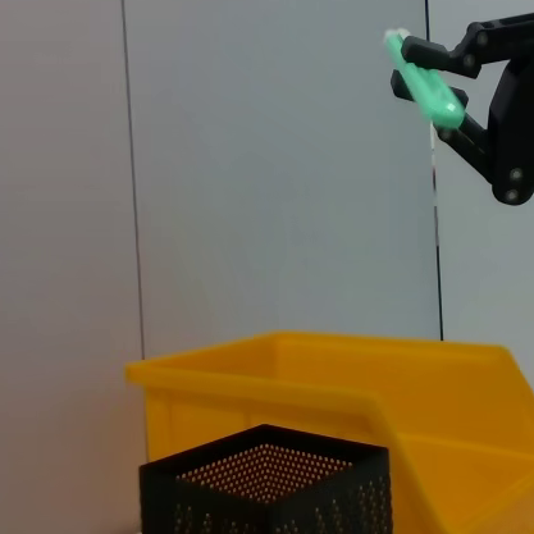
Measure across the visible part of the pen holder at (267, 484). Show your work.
True size ≈ 9.7 cm
Edge pixels: (138, 479), (391, 479)
Size in the image = 391 - 138 = 253 px
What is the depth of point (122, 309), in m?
0.527
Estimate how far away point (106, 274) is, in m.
0.519
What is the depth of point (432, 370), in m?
0.486
